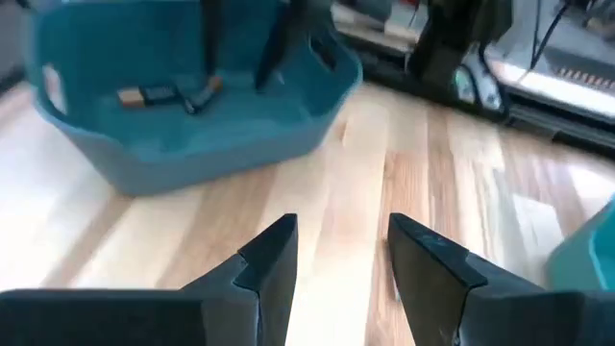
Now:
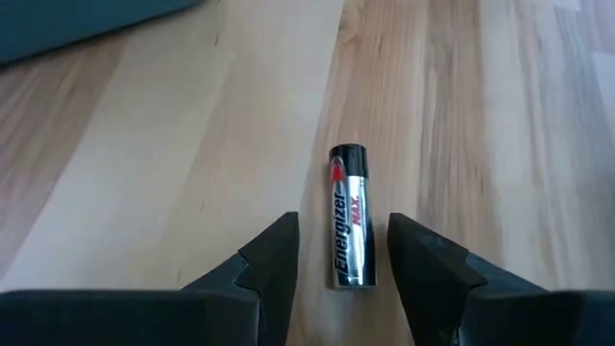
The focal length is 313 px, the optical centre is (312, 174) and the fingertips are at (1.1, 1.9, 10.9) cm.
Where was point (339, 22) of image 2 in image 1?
[383, 167]
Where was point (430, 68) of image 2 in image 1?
[431, 195]
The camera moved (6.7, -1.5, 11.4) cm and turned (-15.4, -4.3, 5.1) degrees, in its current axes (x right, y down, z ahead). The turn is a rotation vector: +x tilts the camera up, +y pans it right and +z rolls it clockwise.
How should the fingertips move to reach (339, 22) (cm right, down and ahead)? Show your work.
Same point in image 1: (383, 167)
Lens distortion: small
With the camera's turn undone = (383, 167) rotated by (15.4, 4.3, -5.1) degrees = (407, 71)
Shift in x = 407 − 339 = 68 px
Pixels from centre = 407 − 312 = 95 px
Depth = (focal length × move right − pixels from centre × move ahead) / shift = (313 × 6.7 − 95 × 11.4) / 68 = (2097.1 − 1083) / 68 = 1014.1 / 68 = 14.9 cm
Right of the camera = (x − centre x) × depth / focal length = (339 − 312) × 14.9 / 313 = 1.3 cm
Down from the camera = (y − centre y) × depth / focal length = (22 − 174) × 14.9 / 313 = -7.2 cm
Offset = (right, down, depth) − fingertips = (1.3, -7.2, 14.9) − (1.1, 1.9, 10.9) = (0.2, -9.1, 4.0) cm
Between the fingers? no
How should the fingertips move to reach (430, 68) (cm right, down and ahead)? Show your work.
Same point in image 1: (431, 195)
Lens distortion: small
With the camera's turn undone = (431, 195) rotated by (15.4, 4.3, -5.1) degrees = (460, 97)
Shift in x = 460 − 430 = 30 px
Pixels from centre = 460 − 312 = 148 px
Depth = (focal length × move right − pixels from centre × move ahead) / shift = (313 × 6.7 − 148 × 11.4) / 30 = (2097.1 − 1687.2) / 30 = 409.9 / 30 = 13.7 cm
Right of the camera = (x − centre x) × depth / focal length = (430 − 312) × 13.7 / 313 = 5.2 cm
Down from the camera = (y − centre y) × depth / focal length = (68 − 174) × 13.7 / 313 = -4.6 cm
Offset = (right, down, depth) − fingertips = (5.2, -4.6, 13.7) − (1.1, 1.9, 10.9) = (4.1, -6.5, 2.8) cm
Between the fingers? no
